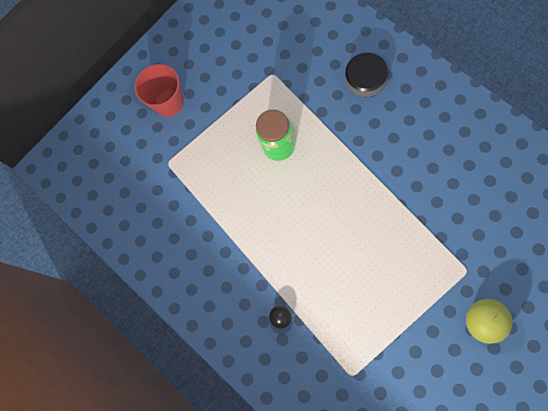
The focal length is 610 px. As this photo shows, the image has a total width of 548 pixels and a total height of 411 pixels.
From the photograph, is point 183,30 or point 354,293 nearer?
point 354,293

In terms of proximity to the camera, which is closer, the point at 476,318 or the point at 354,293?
the point at 476,318

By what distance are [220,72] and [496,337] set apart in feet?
2.471

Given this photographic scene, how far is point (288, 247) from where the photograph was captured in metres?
1.175

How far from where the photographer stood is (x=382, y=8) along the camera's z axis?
199.0 cm

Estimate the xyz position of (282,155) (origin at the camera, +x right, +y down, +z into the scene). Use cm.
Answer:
(1.8, -9.8, 119.0)

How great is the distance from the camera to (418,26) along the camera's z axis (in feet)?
6.429

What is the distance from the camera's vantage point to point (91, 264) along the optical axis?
1.893 metres

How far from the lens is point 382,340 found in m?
1.111

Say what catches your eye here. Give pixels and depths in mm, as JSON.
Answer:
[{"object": "can", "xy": [366, 74], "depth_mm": 1210}, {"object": "cup", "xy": [160, 90], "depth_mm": 1284}, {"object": "jar", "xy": [275, 134], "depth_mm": 1110}, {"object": "ball", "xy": [280, 317], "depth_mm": 1104}]

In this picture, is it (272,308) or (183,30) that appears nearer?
(272,308)

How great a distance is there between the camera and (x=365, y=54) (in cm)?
122.2

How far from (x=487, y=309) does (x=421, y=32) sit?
117.8 centimetres

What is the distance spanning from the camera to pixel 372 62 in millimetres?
1216

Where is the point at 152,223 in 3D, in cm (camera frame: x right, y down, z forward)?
(-24.5, 3.7, 122.4)

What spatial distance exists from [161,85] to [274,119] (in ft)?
0.977

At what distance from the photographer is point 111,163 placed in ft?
4.161

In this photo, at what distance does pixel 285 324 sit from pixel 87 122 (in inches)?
23.92
